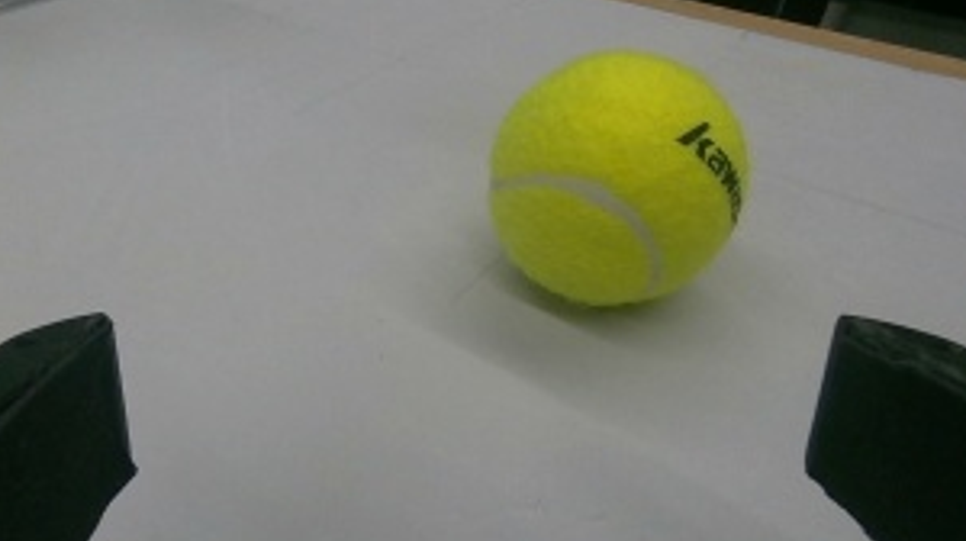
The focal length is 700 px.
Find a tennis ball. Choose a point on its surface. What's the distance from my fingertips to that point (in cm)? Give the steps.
Where the fingertips would meet: at (463, 359), depth ≈ 11.2 cm
Tennis ball: at (619, 165), depth ≈ 15.6 cm
Forward = object depth − fingertip depth = 15.6 − 11.2 = 4.4 cm
Right of the fingertips ≈ 3.9 cm
Down from the fingertips ≈ -4.1 cm
Total distance = √(forward² + right² + down²) = √(4.4² + 3.9² + (-4.1)²) = 7.2 cm
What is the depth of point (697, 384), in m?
0.18
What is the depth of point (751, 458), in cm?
16.2
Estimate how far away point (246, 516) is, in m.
0.15
